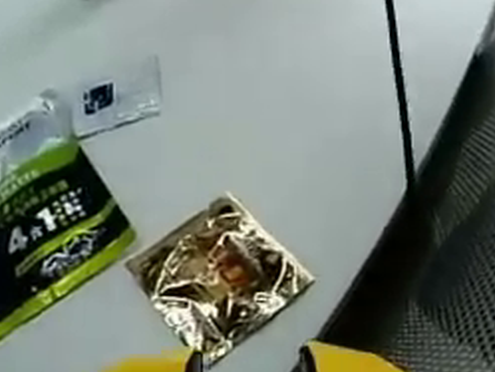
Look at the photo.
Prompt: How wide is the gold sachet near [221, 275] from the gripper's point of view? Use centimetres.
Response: 6.0 cm

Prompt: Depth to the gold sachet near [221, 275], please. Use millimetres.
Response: 182 mm

